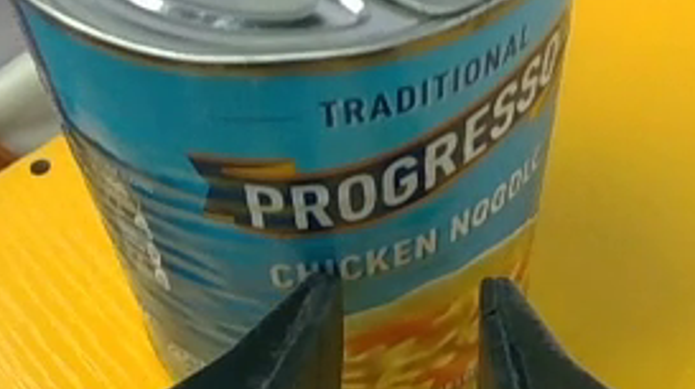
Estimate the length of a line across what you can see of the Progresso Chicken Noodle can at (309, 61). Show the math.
True size ≈ 7.1 cm
Edges: (16, 8), (552, 105)
Size in the image = √((552 − 16)² + (105 − 8)²) = 545 px
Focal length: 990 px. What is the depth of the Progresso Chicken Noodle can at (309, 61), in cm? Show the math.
Distance from the camera = focal length × true size ÷ size in the image = 990 × 7.1 ÷ 545 = 12.9 cm
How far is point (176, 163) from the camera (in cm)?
12.4
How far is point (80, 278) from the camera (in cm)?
22.1
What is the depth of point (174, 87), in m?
0.112
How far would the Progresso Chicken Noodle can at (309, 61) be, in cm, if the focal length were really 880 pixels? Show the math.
Distance from the camera = focal length × true size ÷ size in the image = 880 × 7.1 ÷ 545 = 11.5 cm
